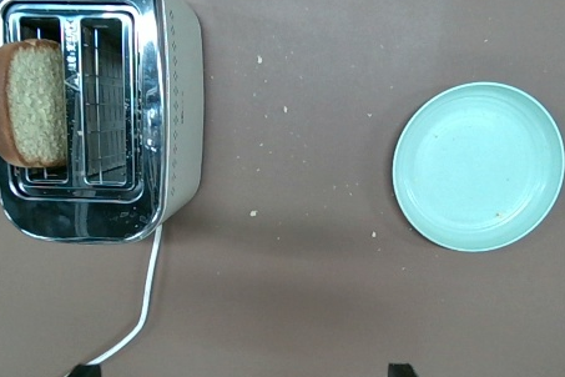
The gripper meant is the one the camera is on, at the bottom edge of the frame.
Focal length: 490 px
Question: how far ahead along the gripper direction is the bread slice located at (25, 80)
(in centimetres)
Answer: Roughly 22.7 cm.

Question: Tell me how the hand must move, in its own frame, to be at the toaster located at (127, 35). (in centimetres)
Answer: 11.2 cm to the left / 16.8 cm up / 24.3 cm forward.

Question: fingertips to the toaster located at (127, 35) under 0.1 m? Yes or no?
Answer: No.

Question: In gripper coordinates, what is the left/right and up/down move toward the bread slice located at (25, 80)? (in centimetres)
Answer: 18.9 cm to the left / 13.0 cm up.

